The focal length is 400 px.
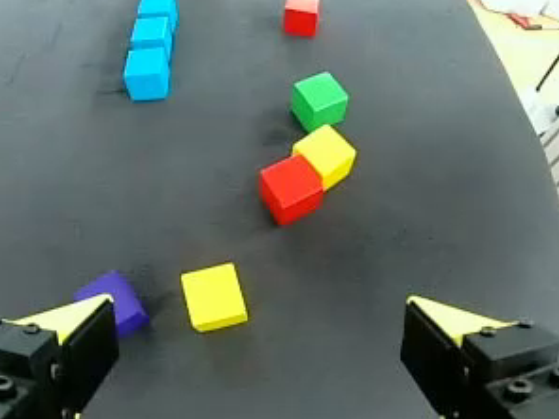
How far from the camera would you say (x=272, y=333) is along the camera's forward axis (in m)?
0.23

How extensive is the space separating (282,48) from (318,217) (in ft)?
0.55

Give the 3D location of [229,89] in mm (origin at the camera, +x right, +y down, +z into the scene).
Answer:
(-41, -98, 312)

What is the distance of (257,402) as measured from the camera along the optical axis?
217 mm

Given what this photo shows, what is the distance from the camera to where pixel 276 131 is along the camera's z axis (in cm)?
29.7

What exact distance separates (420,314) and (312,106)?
0.655 ft

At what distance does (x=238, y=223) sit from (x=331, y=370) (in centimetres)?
11.3

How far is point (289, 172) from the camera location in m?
0.25

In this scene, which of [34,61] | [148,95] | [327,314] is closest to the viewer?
[327,314]

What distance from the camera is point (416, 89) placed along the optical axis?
1.062 ft

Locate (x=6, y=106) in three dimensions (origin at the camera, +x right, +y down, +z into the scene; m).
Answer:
(-0.252, -0.088, 0.296)

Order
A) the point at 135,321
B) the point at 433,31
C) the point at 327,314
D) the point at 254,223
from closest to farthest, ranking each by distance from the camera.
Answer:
the point at 135,321 < the point at 327,314 < the point at 254,223 < the point at 433,31

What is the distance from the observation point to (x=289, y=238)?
0.26 m

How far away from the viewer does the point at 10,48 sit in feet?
1.08

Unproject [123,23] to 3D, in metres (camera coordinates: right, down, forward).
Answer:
(-0.157, -0.184, 0.346)

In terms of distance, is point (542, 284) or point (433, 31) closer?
point (542, 284)

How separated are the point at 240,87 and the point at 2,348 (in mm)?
283

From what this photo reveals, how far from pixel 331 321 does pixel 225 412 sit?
0.09 metres

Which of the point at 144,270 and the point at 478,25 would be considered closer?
the point at 144,270

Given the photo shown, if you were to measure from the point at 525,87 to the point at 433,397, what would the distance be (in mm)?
1726

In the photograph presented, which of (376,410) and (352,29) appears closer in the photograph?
(376,410)

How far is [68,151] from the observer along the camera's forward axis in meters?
0.28

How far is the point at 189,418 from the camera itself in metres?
0.21
